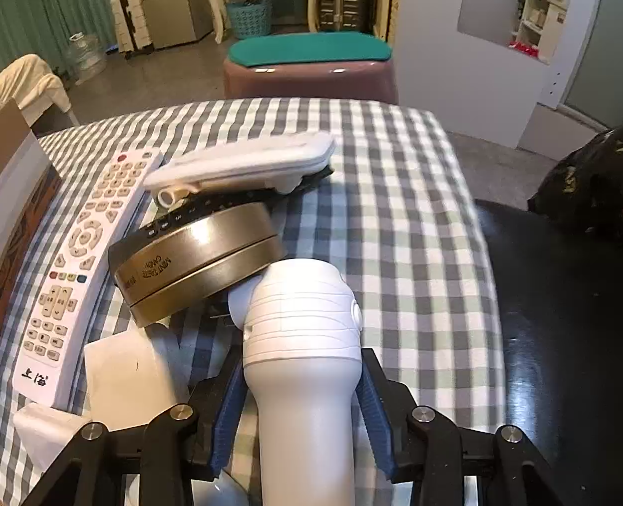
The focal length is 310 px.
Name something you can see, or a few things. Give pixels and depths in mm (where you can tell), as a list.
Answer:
- round gold tin [198, 259]: 101 mm
- stool [308, 65]: 452 mm
- white flat case [243, 164]: 146 mm
- long white remote [88, 264]: 158 mm
- black patterned chair [602, 289]
- black remote [213, 209]

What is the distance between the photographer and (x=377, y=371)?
98 mm

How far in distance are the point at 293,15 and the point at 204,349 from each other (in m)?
2.666

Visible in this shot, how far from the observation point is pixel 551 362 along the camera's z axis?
0.598 feet

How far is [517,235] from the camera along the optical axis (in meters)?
0.255

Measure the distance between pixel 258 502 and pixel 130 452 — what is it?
0.082 meters

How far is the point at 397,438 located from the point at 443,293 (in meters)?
0.110

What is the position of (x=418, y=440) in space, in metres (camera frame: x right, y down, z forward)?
(0.029, 0.049, 0.067)

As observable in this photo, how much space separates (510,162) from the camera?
106.1 centimetres

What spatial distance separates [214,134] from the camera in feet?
0.813

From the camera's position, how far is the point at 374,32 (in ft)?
5.656

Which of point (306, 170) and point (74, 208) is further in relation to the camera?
point (74, 208)

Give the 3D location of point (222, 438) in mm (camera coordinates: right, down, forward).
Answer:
(-24, 50, 70)

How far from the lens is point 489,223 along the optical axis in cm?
26.0

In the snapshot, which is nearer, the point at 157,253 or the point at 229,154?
the point at 157,253

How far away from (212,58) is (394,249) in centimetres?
207.8

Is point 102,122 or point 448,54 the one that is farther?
point 448,54

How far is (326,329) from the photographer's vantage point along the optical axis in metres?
0.097
